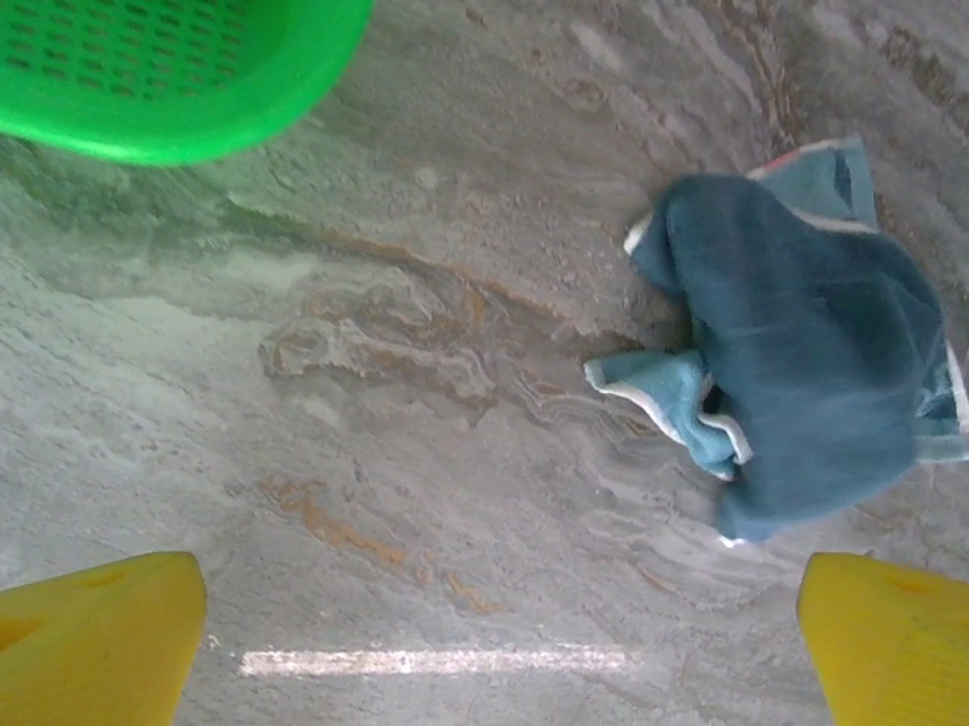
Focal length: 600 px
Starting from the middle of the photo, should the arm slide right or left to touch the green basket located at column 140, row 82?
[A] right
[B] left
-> [B]
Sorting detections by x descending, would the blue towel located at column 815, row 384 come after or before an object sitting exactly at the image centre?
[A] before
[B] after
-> [A]
